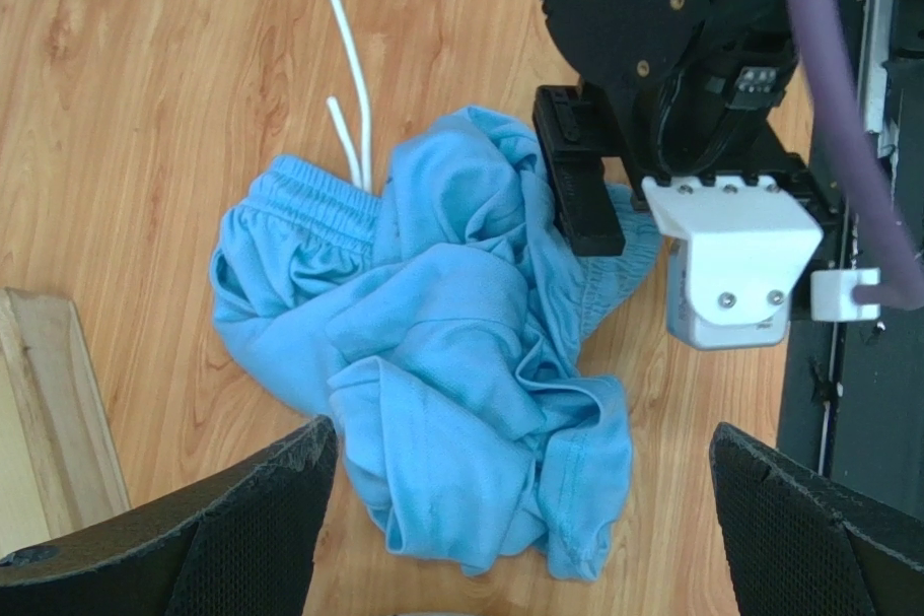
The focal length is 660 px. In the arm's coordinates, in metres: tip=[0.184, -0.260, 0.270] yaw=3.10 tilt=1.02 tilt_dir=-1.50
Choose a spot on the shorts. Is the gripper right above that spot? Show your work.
Shorts: pixel (453, 367)
Where the gripper would land: (598, 445)
Gap right in the image ≈ -0.069 m
Gap up in the image ≈ 0.038 m
Image right, in the arm's axes = (cos(yaw), sin(yaw)) = (cos(3.10), sin(3.10)) = (-0.999, 0.042)
Image up, in the arm's axes = (-sin(yaw), cos(yaw)) = (-0.042, -0.999)
Move = gap right × image right + gap up × image up = -0.069 × (-0.999, 0.042) + 0.038 × (-0.042, -0.999) = (0.067, -0.041) m
New position = tip + move = (0.184, -0.260) + (0.067, -0.041) = (0.251, -0.301) m
Length of the move = √(0.067² + (-0.041)²) = 0.079 m
Lined up (within 0.02 m)? 0.079 ≥ 0.02, so no
